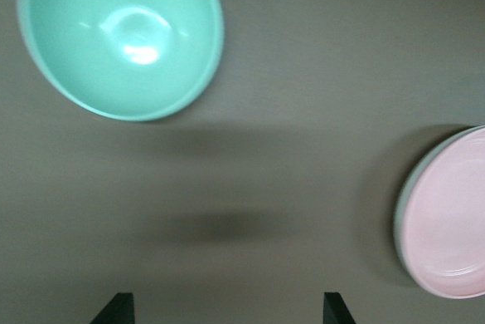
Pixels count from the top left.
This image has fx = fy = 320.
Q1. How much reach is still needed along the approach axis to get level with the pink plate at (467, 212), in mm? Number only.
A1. 202

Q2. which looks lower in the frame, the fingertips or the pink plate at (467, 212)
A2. the fingertips

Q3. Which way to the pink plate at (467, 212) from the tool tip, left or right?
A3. right

